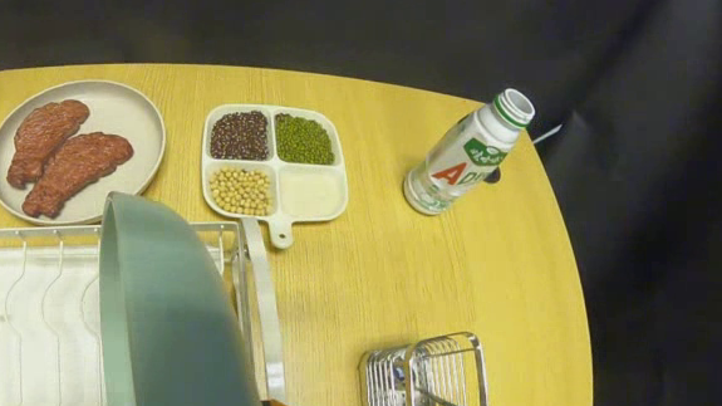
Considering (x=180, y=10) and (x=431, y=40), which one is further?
(x=431, y=40)

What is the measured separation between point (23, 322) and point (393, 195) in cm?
42.1

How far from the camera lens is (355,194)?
1.553 ft

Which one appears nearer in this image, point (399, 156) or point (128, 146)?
point (128, 146)

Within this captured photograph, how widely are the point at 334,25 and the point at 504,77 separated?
1.140ft

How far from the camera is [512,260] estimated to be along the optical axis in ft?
1.680

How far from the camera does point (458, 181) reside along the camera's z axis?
1.399ft

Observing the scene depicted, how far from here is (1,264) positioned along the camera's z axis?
25.8cm

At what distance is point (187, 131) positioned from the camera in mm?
435

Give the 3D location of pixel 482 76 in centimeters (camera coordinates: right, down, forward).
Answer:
(24.0, -26.7, 71.4)

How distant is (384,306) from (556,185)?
680 millimetres

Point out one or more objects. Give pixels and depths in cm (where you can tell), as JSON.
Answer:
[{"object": "grey-green plate", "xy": [182, 384]}, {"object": "small wire basket", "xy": [427, 387]}, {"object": "small white bottle", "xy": [466, 152], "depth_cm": 39.4}, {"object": "wooden table", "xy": [402, 280], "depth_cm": 43.3}]

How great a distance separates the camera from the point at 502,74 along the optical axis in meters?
0.721

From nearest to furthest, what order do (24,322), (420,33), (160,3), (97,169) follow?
(24,322)
(97,169)
(160,3)
(420,33)

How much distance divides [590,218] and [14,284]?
1026 millimetres

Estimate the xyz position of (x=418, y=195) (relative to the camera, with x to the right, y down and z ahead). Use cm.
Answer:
(6.7, -1.1, 47.1)

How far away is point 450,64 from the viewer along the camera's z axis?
26.67 inches

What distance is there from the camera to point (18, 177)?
12.05 inches
